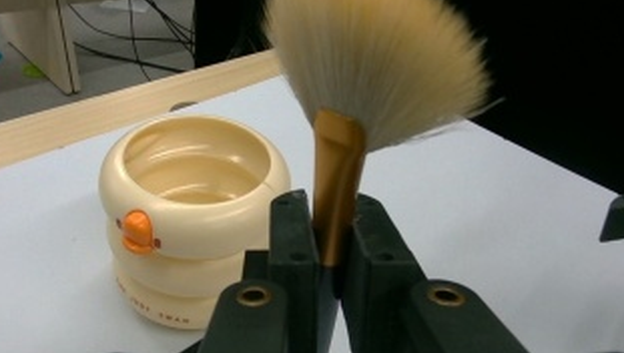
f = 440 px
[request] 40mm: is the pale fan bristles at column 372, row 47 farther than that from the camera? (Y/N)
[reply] Y
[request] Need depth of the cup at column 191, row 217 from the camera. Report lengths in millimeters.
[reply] 196
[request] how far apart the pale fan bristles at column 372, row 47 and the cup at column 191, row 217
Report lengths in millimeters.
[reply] 141
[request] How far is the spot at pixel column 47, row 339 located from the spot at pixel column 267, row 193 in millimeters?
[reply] 152
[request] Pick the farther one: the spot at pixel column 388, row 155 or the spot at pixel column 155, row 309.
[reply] spot at pixel column 388, row 155
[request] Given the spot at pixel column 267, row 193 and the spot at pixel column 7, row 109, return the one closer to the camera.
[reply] spot at pixel column 267, row 193
